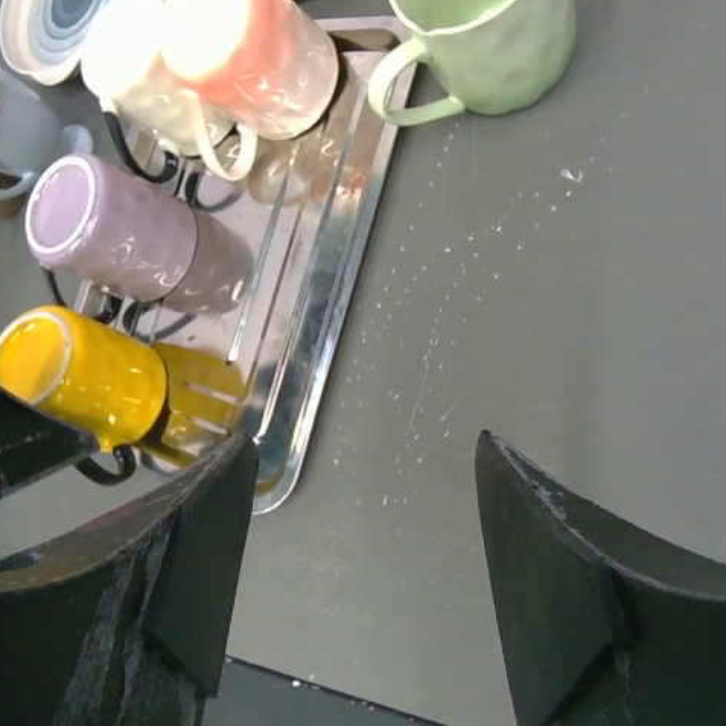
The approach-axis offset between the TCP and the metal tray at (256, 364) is nineteen centimetres.
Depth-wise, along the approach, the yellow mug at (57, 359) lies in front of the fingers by seventeen centimetres.
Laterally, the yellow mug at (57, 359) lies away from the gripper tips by twenty centimetres to the left.
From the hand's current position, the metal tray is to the left.
